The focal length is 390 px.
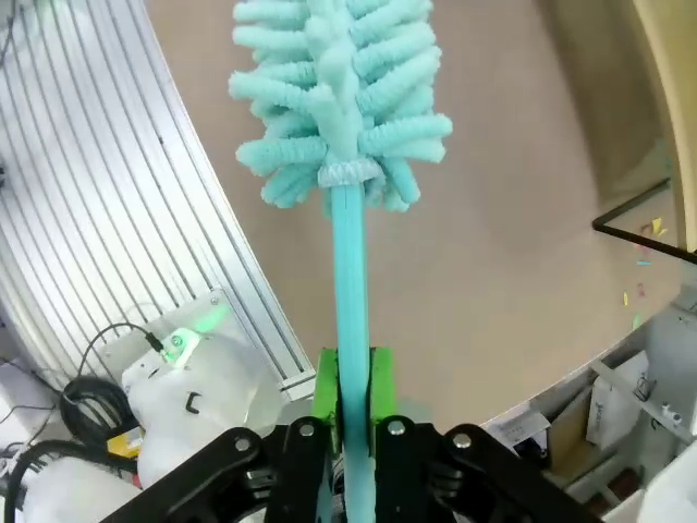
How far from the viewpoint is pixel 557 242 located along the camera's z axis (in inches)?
17.16

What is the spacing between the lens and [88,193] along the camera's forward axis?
1.567 ft

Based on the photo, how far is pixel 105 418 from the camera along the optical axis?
55.1cm

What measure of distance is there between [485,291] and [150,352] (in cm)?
46.9

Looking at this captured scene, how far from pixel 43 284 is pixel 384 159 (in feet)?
2.073

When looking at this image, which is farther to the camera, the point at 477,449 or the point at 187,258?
the point at 187,258

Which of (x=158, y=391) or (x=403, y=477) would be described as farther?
(x=158, y=391)

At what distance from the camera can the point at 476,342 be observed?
1.503ft

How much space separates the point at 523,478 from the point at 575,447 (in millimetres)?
2195

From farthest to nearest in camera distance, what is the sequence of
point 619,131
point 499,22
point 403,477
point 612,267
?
point 612,267
point 619,131
point 499,22
point 403,477

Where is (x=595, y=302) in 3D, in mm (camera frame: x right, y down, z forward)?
(339, 47, 470)

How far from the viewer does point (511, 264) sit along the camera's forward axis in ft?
1.429

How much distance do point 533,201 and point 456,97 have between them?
148mm

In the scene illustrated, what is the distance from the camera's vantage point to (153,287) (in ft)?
1.729

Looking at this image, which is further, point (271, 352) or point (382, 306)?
point (271, 352)

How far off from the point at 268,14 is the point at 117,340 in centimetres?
57.6

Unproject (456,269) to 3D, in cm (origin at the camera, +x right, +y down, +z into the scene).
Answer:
(12.0, 0.1, 42.8)

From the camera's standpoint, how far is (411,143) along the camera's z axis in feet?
0.350

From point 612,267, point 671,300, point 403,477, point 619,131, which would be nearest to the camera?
point 403,477

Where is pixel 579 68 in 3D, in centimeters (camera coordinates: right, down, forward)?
(28.2, -24.4, 38.1)

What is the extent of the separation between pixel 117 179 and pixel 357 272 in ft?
1.663

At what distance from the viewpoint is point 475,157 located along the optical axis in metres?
0.396

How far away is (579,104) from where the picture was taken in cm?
39.3
